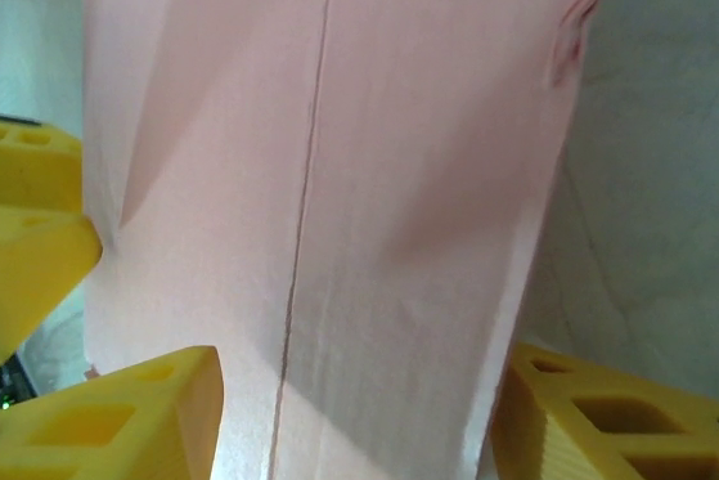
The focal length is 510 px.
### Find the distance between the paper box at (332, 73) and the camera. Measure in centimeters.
8.1 centimetres

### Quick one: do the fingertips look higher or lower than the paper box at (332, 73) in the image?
lower

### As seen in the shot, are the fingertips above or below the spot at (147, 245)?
below

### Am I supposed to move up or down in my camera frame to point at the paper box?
up

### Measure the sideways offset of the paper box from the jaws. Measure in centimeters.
left 0.3 centimetres

